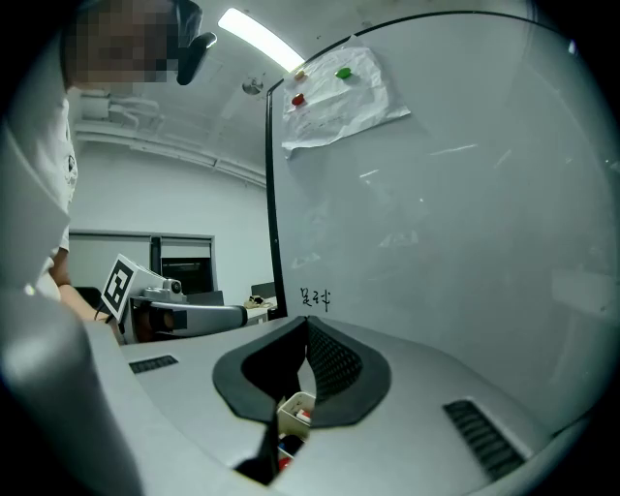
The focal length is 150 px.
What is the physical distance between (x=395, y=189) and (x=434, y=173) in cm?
4.5

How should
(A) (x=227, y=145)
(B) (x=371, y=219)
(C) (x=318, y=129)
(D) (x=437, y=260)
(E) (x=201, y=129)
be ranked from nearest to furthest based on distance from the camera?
(D) (x=437, y=260)
(B) (x=371, y=219)
(C) (x=318, y=129)
(E) (x=201, y=129)
(A) (x=227, y=145)

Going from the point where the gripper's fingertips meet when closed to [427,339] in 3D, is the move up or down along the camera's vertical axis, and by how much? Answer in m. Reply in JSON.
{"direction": "down", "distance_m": 0.045}

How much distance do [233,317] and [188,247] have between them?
2.29 metres

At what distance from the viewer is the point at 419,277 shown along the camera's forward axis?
124 mm

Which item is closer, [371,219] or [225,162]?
[371,219]

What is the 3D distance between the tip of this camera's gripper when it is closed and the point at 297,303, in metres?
0.11

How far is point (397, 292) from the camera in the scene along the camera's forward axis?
0.447 ft

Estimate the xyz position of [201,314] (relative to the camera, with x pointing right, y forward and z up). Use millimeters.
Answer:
(-114, 125, -73)

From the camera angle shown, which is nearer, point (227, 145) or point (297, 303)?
point (297, 303)

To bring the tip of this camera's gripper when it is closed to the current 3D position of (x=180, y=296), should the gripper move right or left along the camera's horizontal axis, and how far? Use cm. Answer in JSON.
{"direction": "left", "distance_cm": 18.3}

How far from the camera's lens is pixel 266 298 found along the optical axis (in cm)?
210.4

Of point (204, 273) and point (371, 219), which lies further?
point (204, 273)

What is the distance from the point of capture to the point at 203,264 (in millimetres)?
1944

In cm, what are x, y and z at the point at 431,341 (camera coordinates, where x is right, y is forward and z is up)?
(12.7, 11.0, -10.0)

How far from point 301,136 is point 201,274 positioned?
2.42 m

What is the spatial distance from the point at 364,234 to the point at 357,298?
0.245ft

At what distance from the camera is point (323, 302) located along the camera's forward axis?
0.619 ft

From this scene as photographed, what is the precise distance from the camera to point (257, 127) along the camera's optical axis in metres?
2.00

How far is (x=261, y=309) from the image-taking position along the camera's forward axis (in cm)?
162.1

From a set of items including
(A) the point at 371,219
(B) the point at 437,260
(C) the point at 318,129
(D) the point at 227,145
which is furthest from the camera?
(D) the point at 227,145

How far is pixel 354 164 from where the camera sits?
6.53 inches

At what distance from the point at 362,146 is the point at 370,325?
21.7 centimetres

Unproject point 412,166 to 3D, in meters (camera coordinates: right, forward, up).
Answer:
(0.110, 0.127, 0.085)

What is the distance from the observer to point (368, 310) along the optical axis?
0.15 metres

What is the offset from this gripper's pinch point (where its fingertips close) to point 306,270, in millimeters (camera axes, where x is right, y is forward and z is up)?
(3, 99, 17)

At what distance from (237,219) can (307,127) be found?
2375 millimetres
